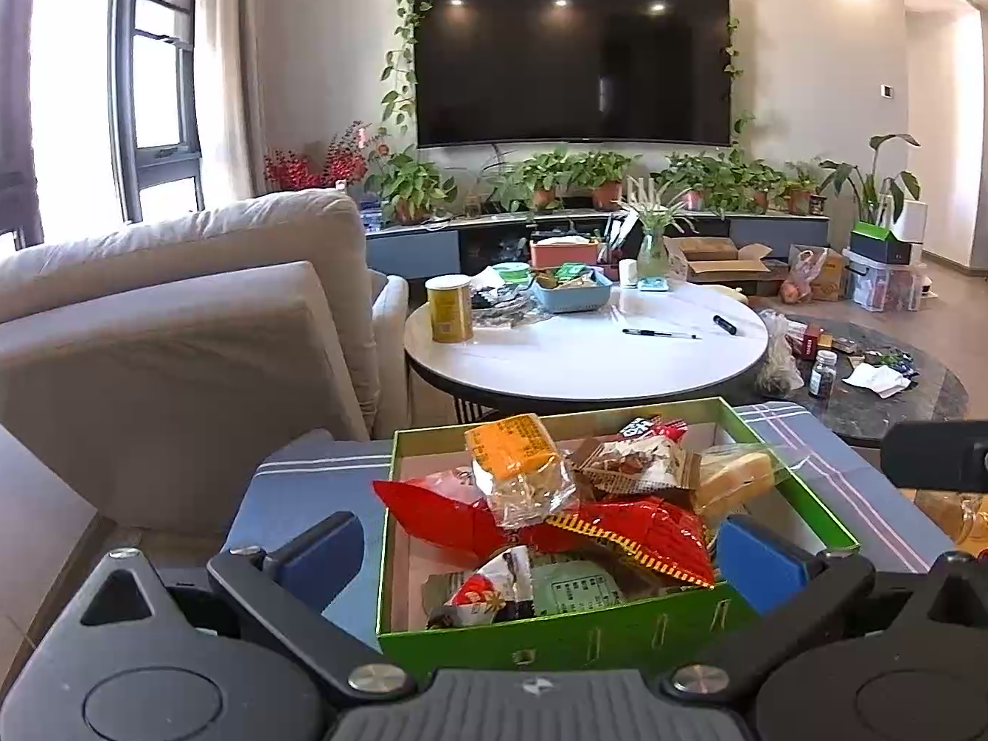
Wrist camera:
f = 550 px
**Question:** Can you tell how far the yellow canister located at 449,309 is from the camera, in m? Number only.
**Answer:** 1.040

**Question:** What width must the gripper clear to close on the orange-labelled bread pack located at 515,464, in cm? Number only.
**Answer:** 4.5

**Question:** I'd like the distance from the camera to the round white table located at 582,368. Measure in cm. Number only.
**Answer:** 93.0

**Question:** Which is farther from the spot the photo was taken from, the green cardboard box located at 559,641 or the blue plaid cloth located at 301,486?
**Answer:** blue plaid cloth

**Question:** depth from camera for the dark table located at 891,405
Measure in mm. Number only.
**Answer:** 939

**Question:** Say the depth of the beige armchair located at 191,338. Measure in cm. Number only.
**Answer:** 49.0

